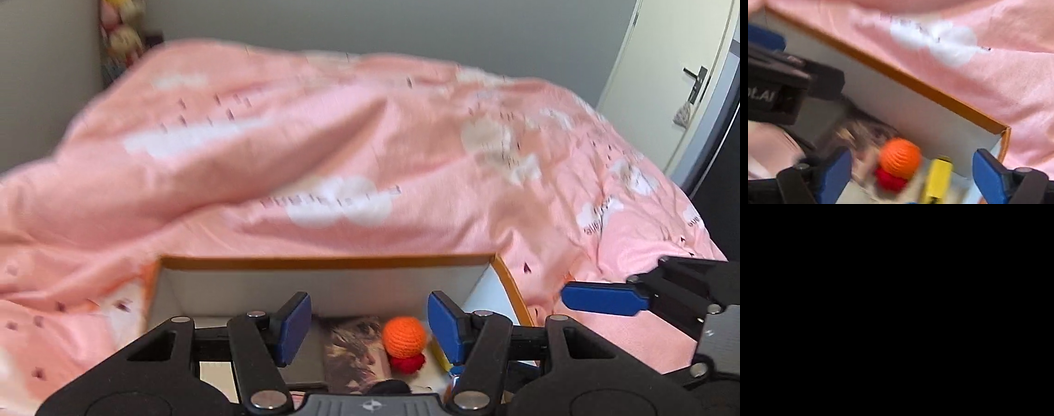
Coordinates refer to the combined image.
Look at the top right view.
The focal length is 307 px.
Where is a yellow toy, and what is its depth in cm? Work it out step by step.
Location: (939, 179)
Edge pixels: (924, 181), (948, 189)
Apparent span = √((948 - 924)² + (189 - 181)²) = 25 px
Real span ≈ 2.4 cm
Distance = focal length × real span / apparent span = 307 × 2.4 / 25 = 29.5 cm
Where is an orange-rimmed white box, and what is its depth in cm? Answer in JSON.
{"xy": [902, 80], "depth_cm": 27.9}
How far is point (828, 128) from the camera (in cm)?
31.6
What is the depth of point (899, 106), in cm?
30.7
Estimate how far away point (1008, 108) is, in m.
0.36
